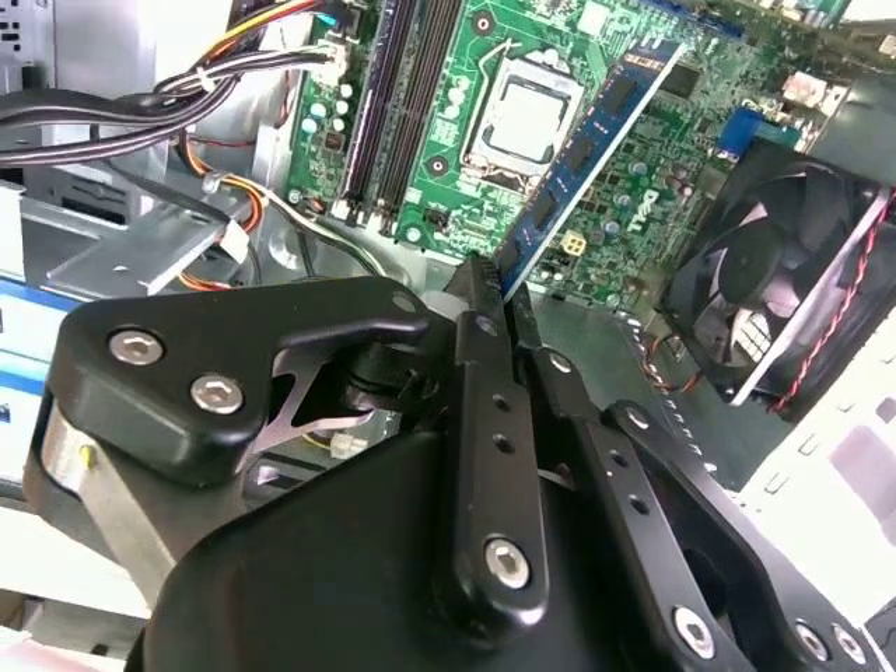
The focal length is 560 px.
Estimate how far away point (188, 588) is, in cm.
5.7
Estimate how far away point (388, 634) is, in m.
0.060
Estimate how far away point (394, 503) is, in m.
0.077
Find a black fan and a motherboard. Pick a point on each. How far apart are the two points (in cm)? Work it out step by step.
Black fan: pixel (786, 216), depth: about 22.3 cm
Motherboard: pixel (434, 126), depth: about 30.3 cm
Offset across the image: about 15.8 cm
Depth offset = 30.3 - 22.3 = 8.0 cm
Total distance = sqrt(offset across the image^2 + depth offset^2) = sqrt(15.8^2 + 8.0^2) = 17.7 cm
